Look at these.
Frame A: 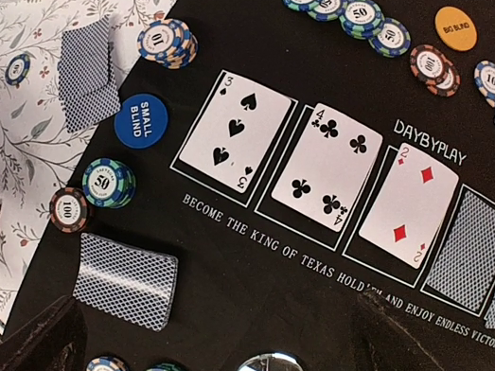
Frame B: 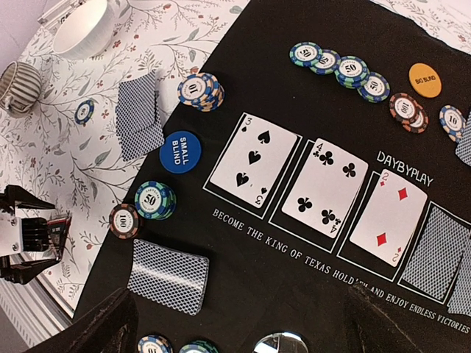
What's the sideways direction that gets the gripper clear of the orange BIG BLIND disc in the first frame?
left

